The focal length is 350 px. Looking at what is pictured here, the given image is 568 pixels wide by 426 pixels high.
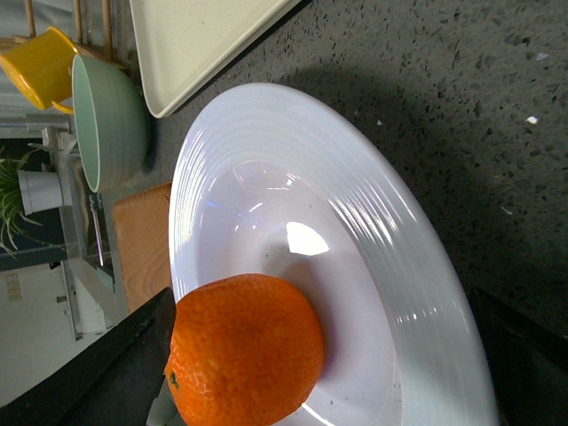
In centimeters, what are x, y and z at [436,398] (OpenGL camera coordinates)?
(4.0, -4.8, -9.3)

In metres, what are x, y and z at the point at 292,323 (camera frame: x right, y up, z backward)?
(0.003, -0.045, -0.151)

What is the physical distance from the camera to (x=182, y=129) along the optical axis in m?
0.29

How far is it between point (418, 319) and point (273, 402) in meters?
0.08

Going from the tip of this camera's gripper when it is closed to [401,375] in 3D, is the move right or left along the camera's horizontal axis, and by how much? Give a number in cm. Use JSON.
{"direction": "right", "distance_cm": 2.6}

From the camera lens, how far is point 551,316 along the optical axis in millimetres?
94

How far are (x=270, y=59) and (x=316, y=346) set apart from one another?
0.466 feet

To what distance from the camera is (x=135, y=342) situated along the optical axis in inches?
3.04

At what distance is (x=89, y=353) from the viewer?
0.07 metres

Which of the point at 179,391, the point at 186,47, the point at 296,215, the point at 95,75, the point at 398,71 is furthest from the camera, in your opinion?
the point at 95,75

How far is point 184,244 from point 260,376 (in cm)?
12.1

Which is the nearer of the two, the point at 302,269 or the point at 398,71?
the point at 398,71

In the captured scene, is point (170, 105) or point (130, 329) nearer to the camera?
point (130, 329)

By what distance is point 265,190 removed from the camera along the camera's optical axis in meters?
0.17

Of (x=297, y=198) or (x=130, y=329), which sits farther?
(x=297, y=198)

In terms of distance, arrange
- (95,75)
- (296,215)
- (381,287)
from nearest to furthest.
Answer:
(381,287) < (296,215) < (95,75)

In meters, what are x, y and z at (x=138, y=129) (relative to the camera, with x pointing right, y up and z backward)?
(-0.140, 0.084, -0.335)

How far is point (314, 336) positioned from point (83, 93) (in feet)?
1.21

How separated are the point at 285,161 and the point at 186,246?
0.414 ft

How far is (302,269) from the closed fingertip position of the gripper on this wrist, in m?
0.08

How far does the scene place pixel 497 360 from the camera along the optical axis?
8.9 centimetres

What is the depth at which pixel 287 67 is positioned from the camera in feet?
0.56

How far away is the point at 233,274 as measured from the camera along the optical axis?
22.2cm

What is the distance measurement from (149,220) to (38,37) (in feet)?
0.84

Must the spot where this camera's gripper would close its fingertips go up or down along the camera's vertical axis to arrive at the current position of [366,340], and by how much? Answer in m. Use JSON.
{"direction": "down", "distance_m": 0.029}

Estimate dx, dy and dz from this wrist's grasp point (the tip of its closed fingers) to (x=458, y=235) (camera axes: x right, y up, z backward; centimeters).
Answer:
(4.8, 1.7, -1.2)

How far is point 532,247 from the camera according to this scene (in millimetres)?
96
